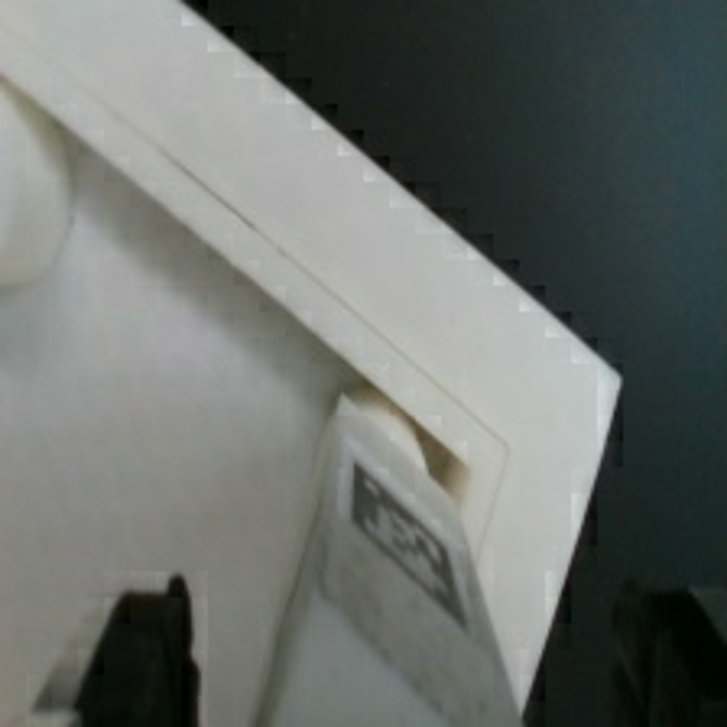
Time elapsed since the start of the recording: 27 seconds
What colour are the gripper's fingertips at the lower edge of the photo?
The gripper's fingertips are black.

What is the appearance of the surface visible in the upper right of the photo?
A plain, dark surface.

Tell me the distance from the viewpoint to the leg at (397, 553). Tell me briefly.
Depth: 81 mm.

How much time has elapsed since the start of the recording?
The time elapsed since the start of the recording is 27 seconds.

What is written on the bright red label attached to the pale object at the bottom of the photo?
The label is not red; it is a dark patch with pale, blurred markings.

